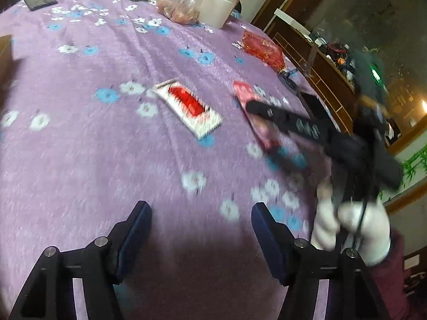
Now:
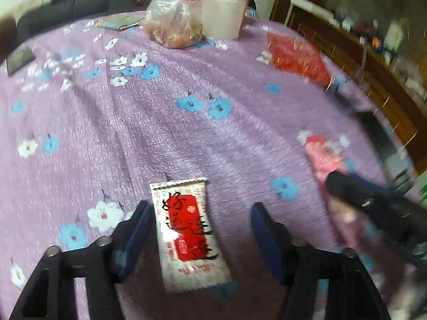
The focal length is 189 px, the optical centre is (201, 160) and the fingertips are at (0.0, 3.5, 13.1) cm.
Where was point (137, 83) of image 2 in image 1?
[154, 34]
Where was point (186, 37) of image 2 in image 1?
[187, 17]
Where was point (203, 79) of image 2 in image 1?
[198, 41]
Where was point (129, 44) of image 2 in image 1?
[145, 11]
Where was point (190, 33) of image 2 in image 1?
[191, 15]
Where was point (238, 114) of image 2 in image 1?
[217, 62]
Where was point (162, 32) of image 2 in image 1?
[172, 9]
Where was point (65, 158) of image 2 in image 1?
[104, 57]
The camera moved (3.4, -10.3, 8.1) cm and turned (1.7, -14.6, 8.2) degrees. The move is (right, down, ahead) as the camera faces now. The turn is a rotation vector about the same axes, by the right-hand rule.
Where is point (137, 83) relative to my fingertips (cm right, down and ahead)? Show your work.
In image 1: (154, 34)
Lens distortion: too large to triangulate
Depth by eye ~ 19.1 cm
Right of the camera ~ -7.2 cm
Down from the camera ~ -8.6 cm
Offset = (right, down, depth) - fingertips = (-7.2, -8.6, 19.1) - (0.0, 3.5, 13.1) = (-7.2, -12.1, 6.0) cm
Between the fingers? no
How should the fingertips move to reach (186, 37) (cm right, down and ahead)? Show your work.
In image 1: (187, 17)
Lens distortion: too large to triangulate
Depth by eye ~ 24.7 cm
Right of the camera ~ -2.3 cm
Down from the camera ~ -19.1 cm
Offset = (right, down, depth) - fingertips = (-2.3, -19.1, 24.7) - (0.0, 3.5, 13.1) = (-2.3, -22.6, 11.6) cm
Between the fingers? no
